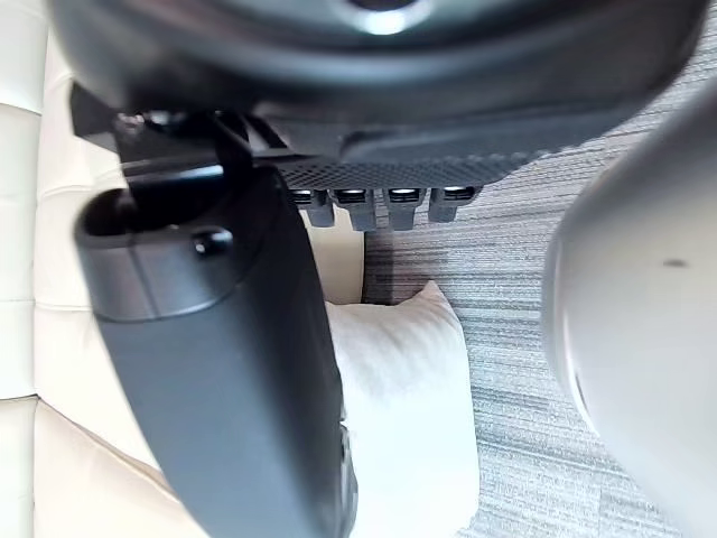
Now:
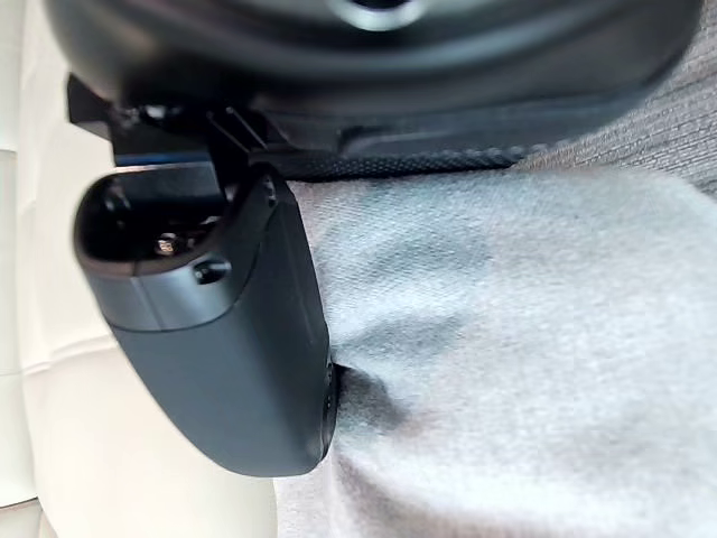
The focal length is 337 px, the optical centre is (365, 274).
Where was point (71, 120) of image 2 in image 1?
on the gripper
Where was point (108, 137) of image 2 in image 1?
on the gripper
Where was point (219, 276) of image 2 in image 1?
on the gripper
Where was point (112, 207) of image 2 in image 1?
on the gripper
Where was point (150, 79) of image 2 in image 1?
on the gripper
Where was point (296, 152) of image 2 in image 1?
on the gripper
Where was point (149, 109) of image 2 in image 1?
on the gripper
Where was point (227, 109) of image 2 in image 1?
on the gripper
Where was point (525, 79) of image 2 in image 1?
on the gripper
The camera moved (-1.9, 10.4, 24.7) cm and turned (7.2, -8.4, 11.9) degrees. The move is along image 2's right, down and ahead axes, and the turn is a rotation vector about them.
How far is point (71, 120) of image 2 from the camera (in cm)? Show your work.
Same point in image 1: it moves with the camera, so can't triangulate
Depth by eye: about 5.5 cm
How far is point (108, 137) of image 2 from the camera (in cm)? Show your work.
Same point in image 1: it moves with the camera, so can't triangulate
Depth by eye: about 5.4 cm
